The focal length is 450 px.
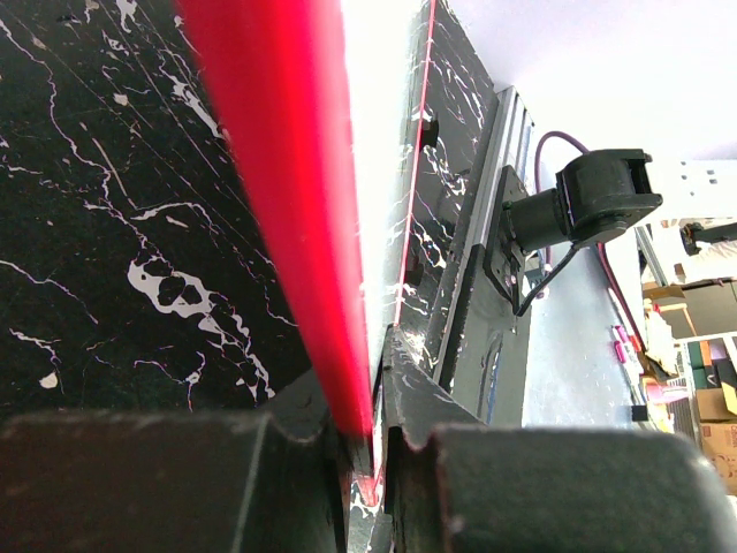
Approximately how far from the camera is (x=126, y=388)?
0.617 ft

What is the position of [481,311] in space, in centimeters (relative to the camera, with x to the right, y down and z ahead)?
(10.9, 3.0, 43.9)

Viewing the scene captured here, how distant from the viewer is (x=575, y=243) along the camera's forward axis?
48.3 cm

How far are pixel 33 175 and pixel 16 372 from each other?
80mm

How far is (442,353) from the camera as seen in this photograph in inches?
15.25

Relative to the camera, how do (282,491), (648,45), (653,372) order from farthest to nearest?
(653,372)
(648,45)
(282,491)

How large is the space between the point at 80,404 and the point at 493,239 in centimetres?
40.8

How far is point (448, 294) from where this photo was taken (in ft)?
1.361

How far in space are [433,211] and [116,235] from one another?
287mm

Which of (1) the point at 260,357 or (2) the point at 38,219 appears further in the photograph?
(1) the point at 260,357

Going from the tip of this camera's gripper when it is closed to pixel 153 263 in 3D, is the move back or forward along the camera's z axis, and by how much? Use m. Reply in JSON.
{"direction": "forward", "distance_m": 0.062}

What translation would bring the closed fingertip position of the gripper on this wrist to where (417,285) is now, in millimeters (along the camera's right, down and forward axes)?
(41, -16, 223)

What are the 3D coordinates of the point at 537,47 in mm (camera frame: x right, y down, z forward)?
(249, -348, 664)

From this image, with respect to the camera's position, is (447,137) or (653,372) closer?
(447,137)

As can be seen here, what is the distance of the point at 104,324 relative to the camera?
0.188 m

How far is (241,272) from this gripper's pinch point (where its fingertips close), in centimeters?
12.1

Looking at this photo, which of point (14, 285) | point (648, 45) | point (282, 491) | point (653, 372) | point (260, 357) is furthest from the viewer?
point (653, 372)

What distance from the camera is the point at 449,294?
0.417 meters

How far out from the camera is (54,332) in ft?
0.571

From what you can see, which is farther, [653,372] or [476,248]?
[653,372]

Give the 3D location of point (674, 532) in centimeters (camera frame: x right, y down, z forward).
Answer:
(2.0, 1.7, 2.9)

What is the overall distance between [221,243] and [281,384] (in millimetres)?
83

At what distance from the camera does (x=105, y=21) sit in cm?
22.2

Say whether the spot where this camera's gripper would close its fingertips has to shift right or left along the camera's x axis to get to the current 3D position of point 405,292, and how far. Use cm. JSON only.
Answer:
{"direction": "right", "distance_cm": 3.0}

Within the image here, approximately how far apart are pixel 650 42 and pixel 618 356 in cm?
50.6

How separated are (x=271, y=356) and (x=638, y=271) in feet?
3.707

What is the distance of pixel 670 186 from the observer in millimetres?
439
